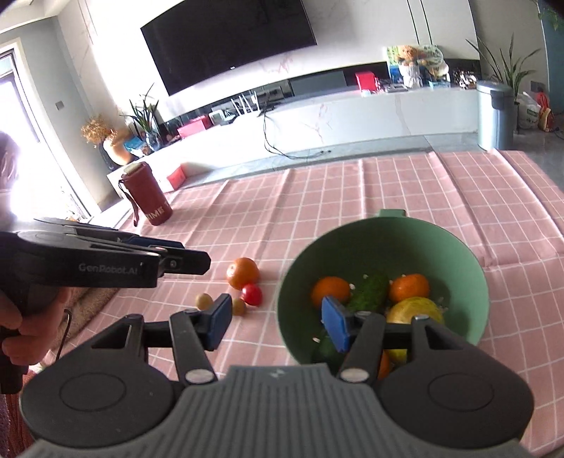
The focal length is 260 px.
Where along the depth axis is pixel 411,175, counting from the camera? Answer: The range from the camera to pixel 411,175 is 46.1 cm.
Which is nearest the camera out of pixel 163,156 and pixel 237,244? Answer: Pixel 163,156 and pixel 237,244 differ in depth, and the closer of them is pixel 237,244.
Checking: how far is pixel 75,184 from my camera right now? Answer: From the lens, pixel 75,184 is about 211.8 cm away.
